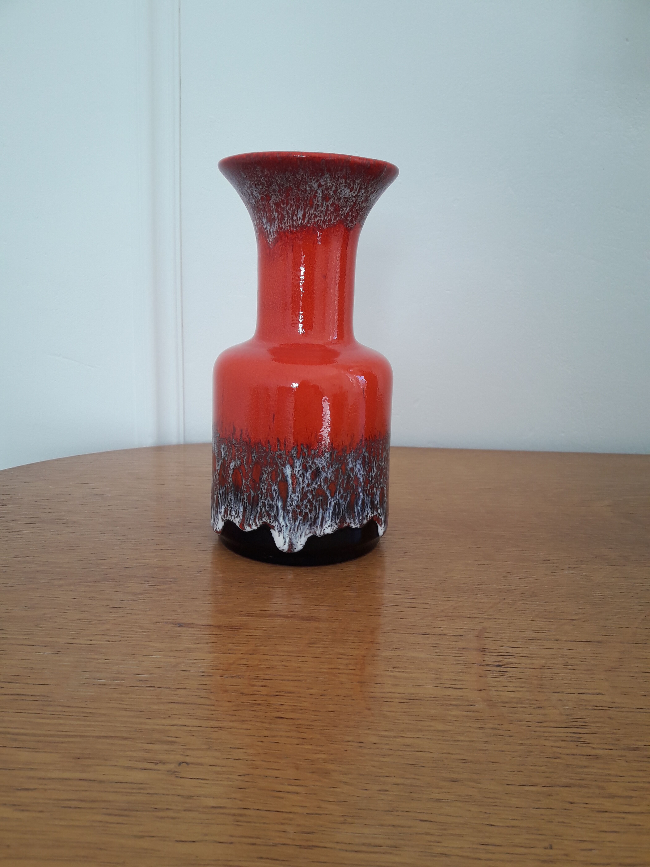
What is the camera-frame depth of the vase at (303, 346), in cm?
42.4
